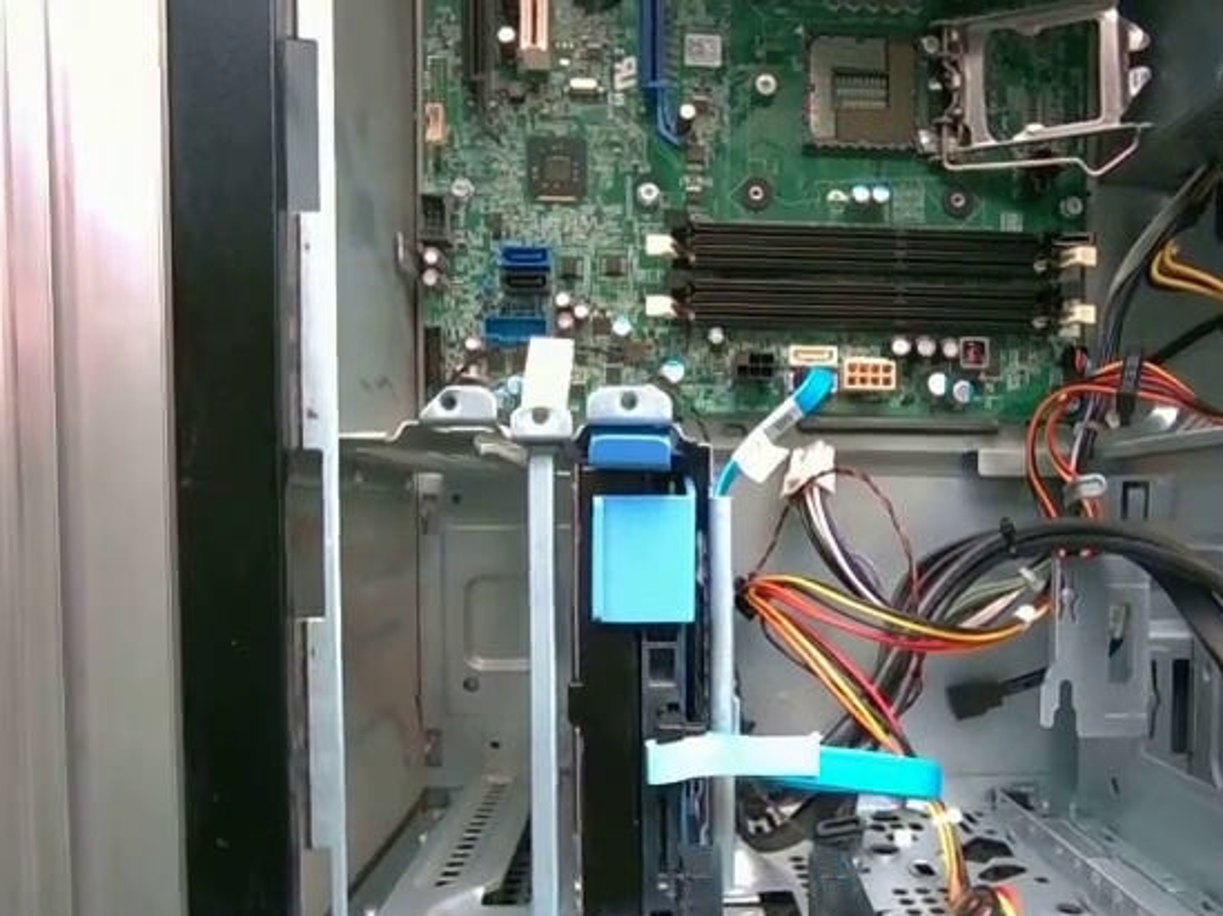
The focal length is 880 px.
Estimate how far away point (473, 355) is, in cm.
31.6
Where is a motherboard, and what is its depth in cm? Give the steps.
Position in the image: (705, 190)
Opposite edges: (419, 213), (1085, 213)
Span in pixels = 1085 - 419 = 666 px
Physical span ≈ 24.4 cm
Depth = focal length · physical span / span in pixels = 880 · 24.4 / 666 = 32.2 cm
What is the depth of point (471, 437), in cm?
20.0
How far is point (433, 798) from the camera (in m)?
0.31
